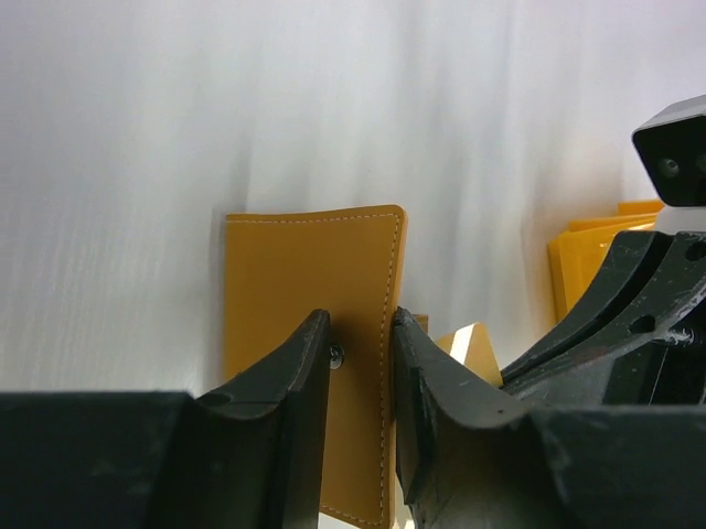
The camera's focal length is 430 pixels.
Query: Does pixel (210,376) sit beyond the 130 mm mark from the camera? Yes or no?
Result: Yes.
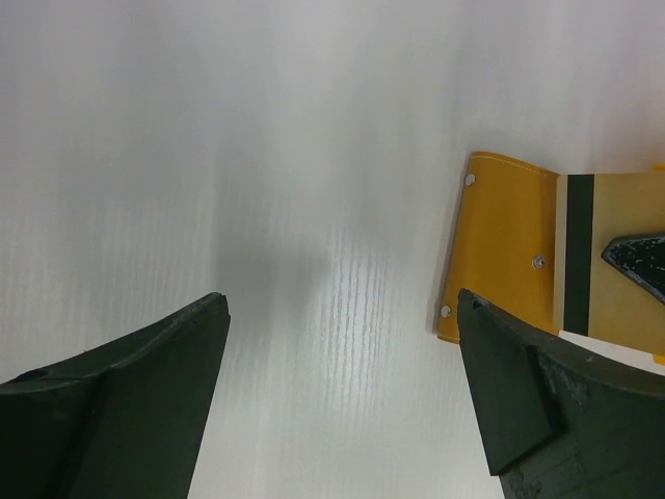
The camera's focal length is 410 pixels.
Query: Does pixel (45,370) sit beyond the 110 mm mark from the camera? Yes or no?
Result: No.
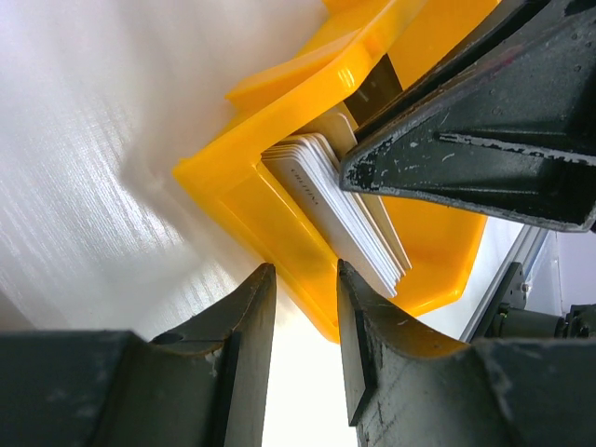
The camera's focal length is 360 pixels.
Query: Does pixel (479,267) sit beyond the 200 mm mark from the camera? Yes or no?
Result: Yes.
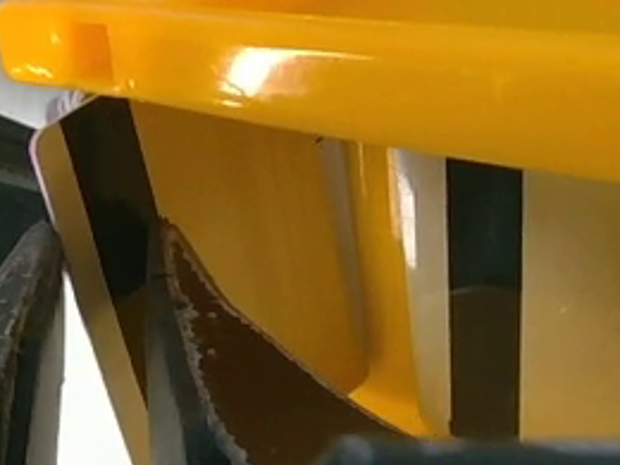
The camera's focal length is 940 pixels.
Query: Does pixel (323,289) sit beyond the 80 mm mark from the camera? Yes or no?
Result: Yes.
